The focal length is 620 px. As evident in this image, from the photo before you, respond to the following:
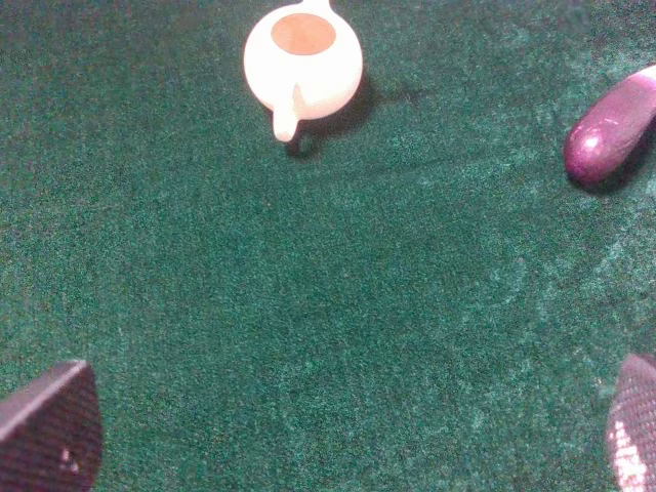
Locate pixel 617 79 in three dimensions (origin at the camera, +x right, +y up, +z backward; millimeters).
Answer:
(237, 145, -535)

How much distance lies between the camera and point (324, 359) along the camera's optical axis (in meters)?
0.39

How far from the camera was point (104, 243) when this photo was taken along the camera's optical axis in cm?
41.9

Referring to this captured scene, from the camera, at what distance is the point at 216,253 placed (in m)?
0.42

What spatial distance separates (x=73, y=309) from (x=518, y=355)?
27.9cm

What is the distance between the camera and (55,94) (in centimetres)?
48.7

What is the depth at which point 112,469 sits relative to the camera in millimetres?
345

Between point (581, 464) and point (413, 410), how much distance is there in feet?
0.32

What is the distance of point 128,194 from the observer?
17.37 inches

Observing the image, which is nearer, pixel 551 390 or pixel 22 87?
pixel 551 390

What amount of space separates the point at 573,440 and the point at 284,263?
207 millimetres

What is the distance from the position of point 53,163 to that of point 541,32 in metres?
0.42

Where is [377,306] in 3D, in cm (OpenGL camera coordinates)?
(2.7, -3.6, -40.6)

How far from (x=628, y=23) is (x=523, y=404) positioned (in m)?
0.39

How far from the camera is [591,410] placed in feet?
1.24

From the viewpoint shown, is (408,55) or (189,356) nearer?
(189,356)

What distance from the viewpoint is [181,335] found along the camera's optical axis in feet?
1.27

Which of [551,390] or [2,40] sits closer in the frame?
[551,390]

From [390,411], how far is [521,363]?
89 millimetres

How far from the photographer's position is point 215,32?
1.750ft

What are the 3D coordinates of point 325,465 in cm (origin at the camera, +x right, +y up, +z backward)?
(-0.6, -12.0, -35.3)
